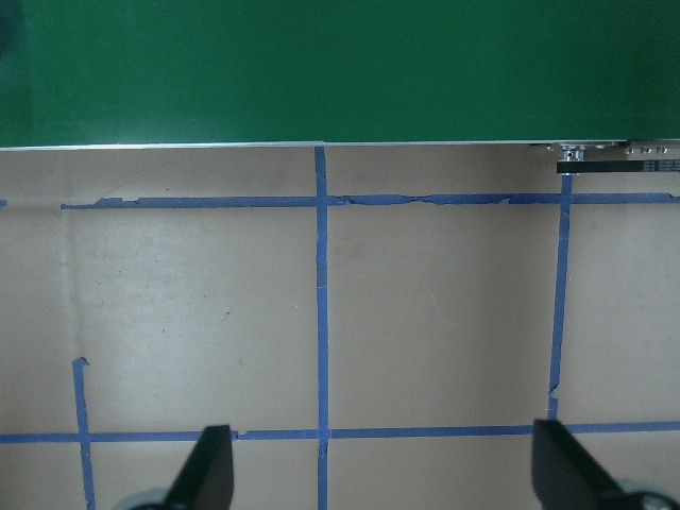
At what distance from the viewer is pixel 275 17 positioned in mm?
393

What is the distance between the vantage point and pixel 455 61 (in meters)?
0.397

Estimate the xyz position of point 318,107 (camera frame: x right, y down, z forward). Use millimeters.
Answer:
(-21, -120, 401)

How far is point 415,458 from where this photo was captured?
51.6 cm

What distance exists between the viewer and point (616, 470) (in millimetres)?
516

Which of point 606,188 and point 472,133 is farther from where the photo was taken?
point 606,188

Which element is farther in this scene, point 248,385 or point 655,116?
point 248,385

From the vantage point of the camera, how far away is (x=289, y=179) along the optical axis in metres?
0.478

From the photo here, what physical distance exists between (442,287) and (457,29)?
0.235 metres

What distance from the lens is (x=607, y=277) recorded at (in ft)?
1.608

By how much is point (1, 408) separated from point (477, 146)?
557 mm

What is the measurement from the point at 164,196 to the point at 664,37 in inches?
18.13

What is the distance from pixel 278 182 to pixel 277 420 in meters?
0.245

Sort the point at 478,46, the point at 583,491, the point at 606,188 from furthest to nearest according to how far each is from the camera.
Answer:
the point at 606,188, the point at 478,46, the point at 583,491

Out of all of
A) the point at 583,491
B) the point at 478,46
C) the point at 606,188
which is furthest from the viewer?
the point at 606,188

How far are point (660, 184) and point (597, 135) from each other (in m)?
0.128

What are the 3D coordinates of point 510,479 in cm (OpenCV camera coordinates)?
(17.6, 23.8, 51.8)

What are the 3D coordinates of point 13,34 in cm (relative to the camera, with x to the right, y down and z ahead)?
(-26.5, -17.6, 39.0)

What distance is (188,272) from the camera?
491mm

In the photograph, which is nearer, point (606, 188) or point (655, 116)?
point (655, 116)

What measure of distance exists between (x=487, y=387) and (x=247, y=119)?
13.80 inches

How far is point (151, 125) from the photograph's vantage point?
39.9 cm

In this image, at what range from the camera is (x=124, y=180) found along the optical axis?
47.9 cm
